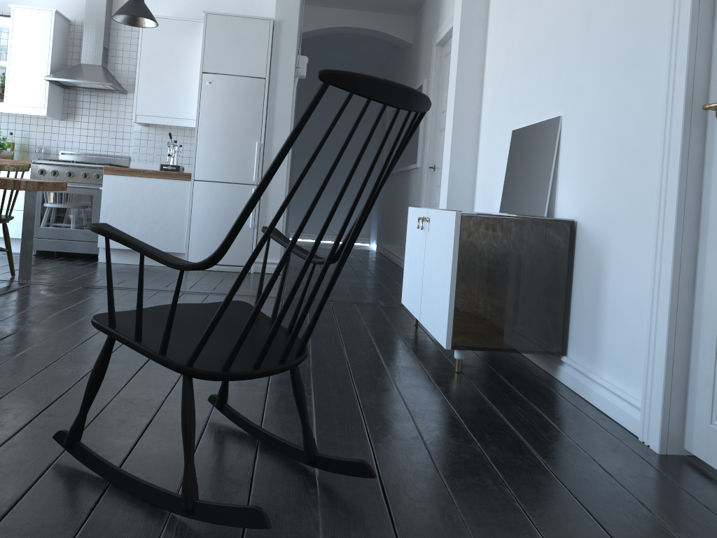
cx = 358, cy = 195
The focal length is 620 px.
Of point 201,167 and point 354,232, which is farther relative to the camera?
point 201,167

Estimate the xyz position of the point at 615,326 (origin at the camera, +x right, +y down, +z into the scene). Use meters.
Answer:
(0.99, 0.51, 2.39)

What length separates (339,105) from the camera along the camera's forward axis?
420 inches

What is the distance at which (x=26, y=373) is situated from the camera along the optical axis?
2322 mm

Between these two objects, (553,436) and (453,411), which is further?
(453,411)

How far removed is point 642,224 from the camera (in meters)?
2.25

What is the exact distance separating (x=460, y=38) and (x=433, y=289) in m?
2.16

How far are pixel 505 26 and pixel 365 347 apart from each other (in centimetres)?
228

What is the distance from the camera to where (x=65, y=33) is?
6286 mm

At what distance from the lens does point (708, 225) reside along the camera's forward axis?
197 centimetres

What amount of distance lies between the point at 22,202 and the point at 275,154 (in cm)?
245

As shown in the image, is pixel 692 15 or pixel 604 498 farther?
pixel 692 15

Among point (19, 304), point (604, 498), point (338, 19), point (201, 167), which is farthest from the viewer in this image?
point (338, 19)

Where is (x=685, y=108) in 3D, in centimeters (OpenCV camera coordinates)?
(107, -28, 201)

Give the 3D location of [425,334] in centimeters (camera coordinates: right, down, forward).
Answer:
(39, 81, 359)

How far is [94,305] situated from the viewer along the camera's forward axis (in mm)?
3703

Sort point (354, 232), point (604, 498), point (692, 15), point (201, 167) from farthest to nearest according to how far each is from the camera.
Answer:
point (201, 167) → point (692, 15) → point (604, 498) → point (354, 232)

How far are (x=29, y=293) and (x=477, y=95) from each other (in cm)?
328

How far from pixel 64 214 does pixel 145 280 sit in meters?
1.52

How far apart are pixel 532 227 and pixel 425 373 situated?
5.87m

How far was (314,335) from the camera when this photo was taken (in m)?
3.33

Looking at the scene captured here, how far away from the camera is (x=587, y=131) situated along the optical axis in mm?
2754

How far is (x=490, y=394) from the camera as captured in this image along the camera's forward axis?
2.52 metres
